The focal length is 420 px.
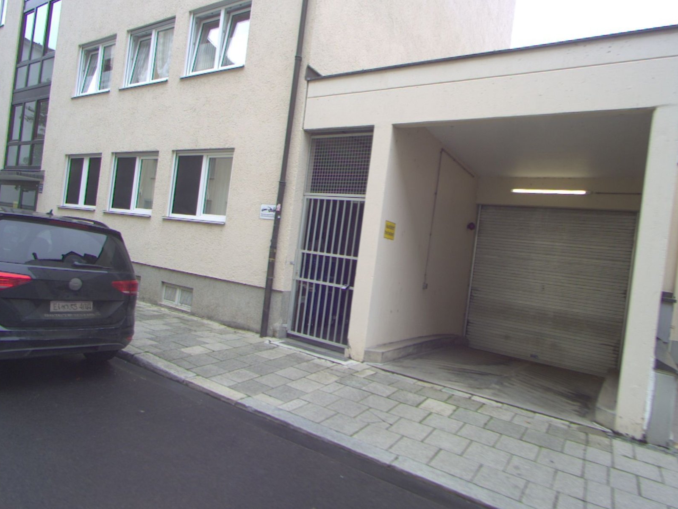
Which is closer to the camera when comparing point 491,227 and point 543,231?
point 543,231

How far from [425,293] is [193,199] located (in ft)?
15.8

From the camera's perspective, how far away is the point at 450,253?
27.6ft

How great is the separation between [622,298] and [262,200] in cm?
721

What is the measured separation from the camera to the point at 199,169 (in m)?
8.35

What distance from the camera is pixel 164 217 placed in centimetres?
868

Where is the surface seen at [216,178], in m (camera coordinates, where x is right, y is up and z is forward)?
(-2.48, 1.47, 8.66)

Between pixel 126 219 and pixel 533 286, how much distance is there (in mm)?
9129

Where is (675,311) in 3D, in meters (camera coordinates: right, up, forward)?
(6.35, -1.05, 7.62)

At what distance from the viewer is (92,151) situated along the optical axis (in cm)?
1048

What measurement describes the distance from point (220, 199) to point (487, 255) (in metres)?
6.05

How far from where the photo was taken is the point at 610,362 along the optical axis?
8109mm

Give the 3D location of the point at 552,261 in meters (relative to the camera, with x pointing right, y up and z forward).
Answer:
(4.63, -0.15, 8.88)

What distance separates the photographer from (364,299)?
19.7 ft

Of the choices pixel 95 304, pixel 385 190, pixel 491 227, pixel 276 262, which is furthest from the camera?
pixel 491 227

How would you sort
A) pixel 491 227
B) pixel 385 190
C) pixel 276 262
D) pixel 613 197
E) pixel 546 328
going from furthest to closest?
pixel 491 227 > pixel 546 328 > pixel 613 197 > pixel 276 262 > pixel 385 190

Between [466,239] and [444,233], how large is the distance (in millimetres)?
1439

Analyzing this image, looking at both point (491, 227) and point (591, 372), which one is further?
point (491, 227)

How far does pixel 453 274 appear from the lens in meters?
8.74

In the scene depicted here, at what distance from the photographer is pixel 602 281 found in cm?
831

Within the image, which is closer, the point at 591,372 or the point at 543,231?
the point at 591,372

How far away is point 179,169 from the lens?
8657mm

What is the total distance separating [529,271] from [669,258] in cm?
511
